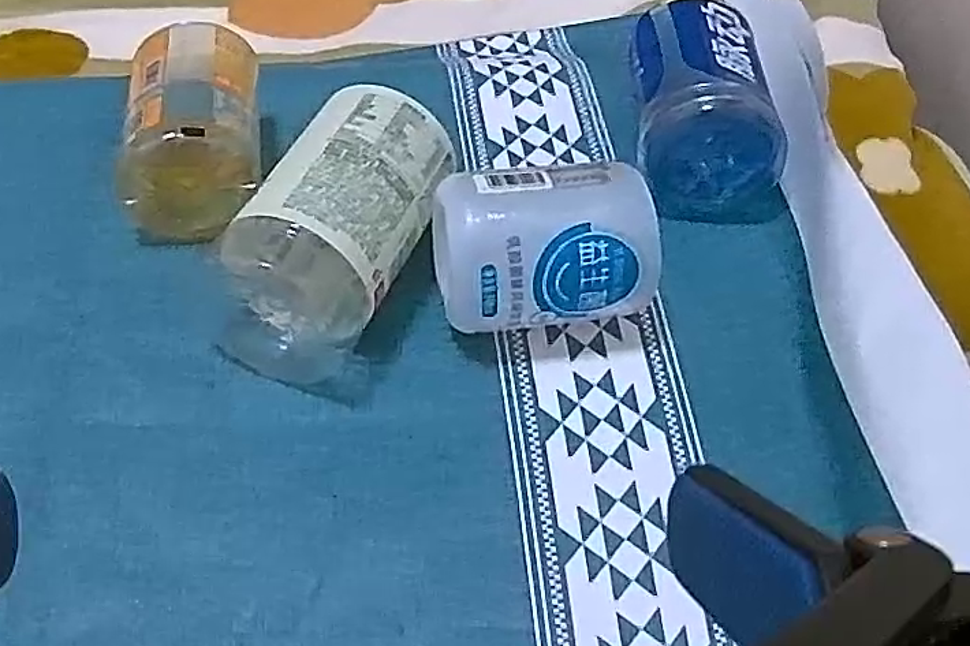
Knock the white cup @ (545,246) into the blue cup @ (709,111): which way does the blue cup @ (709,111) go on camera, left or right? Right.
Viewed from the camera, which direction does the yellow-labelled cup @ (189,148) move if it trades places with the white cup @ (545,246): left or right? Right.
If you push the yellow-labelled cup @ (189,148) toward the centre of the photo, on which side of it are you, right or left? Left.
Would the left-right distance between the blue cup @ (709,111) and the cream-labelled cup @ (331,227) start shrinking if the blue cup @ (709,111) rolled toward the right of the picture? No.
